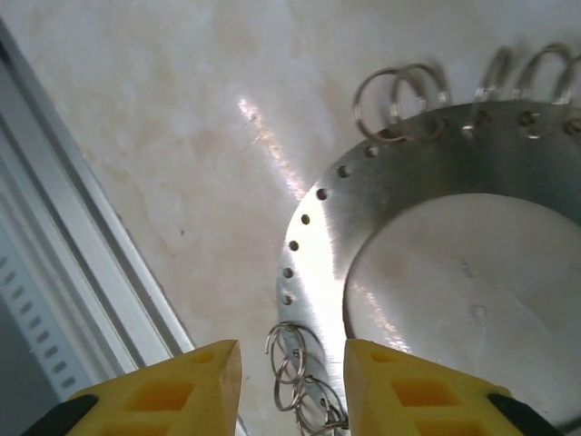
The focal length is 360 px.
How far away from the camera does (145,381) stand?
0.071m

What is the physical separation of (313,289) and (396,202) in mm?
47

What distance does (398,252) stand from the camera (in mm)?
126

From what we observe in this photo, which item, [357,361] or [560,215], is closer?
[357,361]

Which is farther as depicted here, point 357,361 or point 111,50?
point 111,50

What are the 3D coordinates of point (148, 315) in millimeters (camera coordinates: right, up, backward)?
(-74, -49, -184)

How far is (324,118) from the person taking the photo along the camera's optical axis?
0.416ft

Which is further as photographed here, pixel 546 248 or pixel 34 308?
pixel 34 308

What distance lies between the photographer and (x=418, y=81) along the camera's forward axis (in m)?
0.112

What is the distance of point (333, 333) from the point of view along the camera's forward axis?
0.141 meters

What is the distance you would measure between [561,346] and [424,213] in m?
0.058

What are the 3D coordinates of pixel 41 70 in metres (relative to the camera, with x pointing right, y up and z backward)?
(-0.127, 0.077, -0.180)

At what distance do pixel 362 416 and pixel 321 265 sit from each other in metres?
0.071

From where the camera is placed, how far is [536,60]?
99mm

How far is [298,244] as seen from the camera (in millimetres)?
140

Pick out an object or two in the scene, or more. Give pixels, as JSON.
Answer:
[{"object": "ring", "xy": [313, 263]}]

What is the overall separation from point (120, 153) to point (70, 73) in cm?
4.8

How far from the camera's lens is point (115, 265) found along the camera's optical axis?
0.613ft
